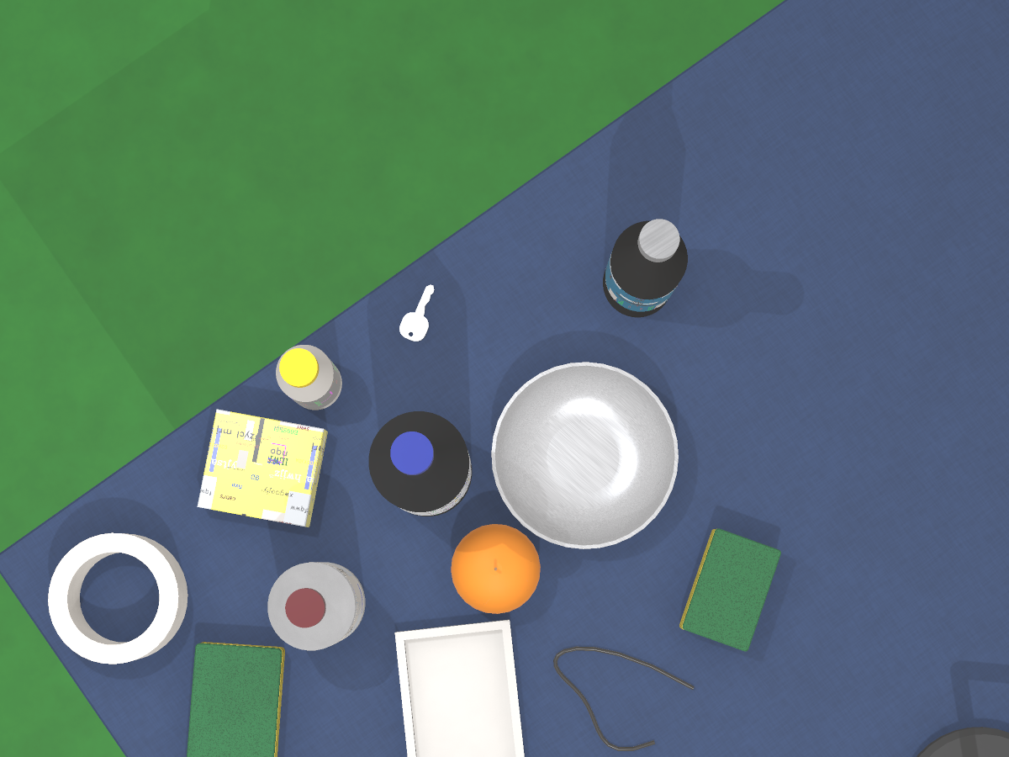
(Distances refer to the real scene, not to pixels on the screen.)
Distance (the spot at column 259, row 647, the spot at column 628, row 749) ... 0.32m
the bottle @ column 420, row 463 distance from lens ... 1.35m
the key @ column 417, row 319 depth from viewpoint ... 1.66m
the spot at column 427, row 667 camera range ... 1.64m
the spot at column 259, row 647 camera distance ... 1.61m
